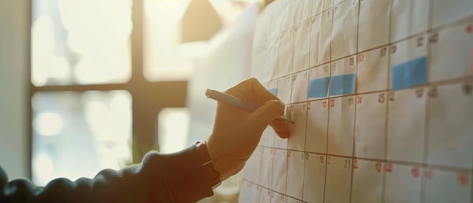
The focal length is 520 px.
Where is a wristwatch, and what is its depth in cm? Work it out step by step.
Position in the image: (208, 165)
Endpoints: (199, 142), (217, 186)
Apparent span = √((217 − 199)² + (186 − 142)²) = 48 px
Physical span ≈ 6.9 cm
Distance from the camera = focal length × physical span ÷ apparent span = 520 × 6.9 ÷ 48 = 74.8 cm
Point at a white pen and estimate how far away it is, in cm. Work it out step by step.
Position in the image: (239, 103)
Endpoints: (205, 91), (293, 123)
Apparent span = √((293 − 205)² + (123 − 91)²) = 94 px
Physical span ≈ 12.9 cm
Distance from the camera = focal length × physical span ÷ apparent span = 520 × 12.9 ÷ 94 = 71.4 cm
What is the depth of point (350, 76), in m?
0.59
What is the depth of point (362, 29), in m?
0.58
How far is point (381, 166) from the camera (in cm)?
53.9
